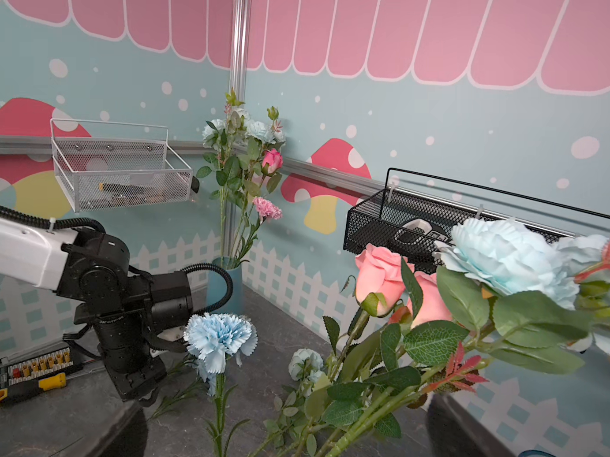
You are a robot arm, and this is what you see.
**Question:** side-to-side offset of the large blue peony near [500, 254] from fingertips
(a) 123 mm to the left
(b) 123 mm to the right
**Answer:** (b) 123 mm to the right

**Question:** Determine if the end effector, advanced 50 mm along its pointing direction, would still be short of the large blue peony near [500, 254].
(a) No
(b) Yes
**Answer:** (b) Yes

**Question:** Looking at the wrist camera feed, what's the up/down separation between the large blue peony near [500, 254] and the gripper's pointing line?
**Answer:** 14 mm up

